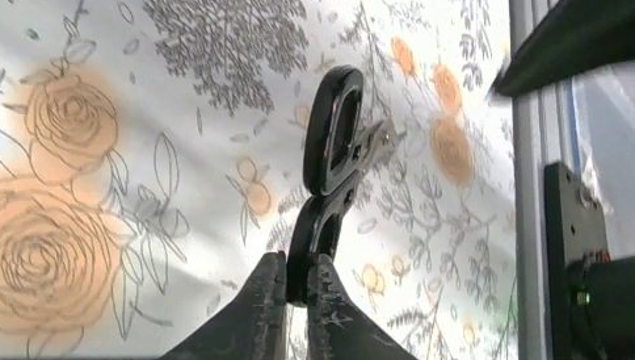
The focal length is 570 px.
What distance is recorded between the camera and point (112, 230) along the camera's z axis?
15.7 centimetres

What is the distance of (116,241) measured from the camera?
157 mm

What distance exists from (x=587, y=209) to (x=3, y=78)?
0.363 meters

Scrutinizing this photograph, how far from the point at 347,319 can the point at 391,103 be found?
194 millimetres

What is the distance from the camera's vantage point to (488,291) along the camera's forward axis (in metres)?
0.289

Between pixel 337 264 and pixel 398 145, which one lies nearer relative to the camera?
pixel 337 264

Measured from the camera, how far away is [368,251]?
0.761 feet

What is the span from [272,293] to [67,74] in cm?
9.8

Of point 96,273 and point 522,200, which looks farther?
point 522,200

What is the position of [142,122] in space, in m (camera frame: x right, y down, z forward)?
(-0.055, -0.018, 0.175)

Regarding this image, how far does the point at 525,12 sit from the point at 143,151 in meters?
0.375

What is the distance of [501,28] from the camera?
409mm

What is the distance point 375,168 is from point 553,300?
0.498ft

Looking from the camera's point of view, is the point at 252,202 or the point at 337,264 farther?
the point at 337,264

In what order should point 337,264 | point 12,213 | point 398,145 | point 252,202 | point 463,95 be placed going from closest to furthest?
1. point 12,213
2. point 252,202
3. point 337,264
4. point 398,145
5. point 463,95

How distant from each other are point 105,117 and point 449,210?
0.178m

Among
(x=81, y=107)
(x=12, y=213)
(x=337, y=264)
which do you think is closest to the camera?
(x=12, y=213)

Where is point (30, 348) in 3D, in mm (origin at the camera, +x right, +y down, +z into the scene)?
(-69, 41, 133)

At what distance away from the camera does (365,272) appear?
0.226 metres

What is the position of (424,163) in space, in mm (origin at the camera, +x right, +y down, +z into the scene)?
(53, -8, 283)

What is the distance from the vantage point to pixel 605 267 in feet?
1.060

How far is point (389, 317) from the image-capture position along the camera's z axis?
0.749 feet

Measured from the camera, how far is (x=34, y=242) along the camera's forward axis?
5.57 inches
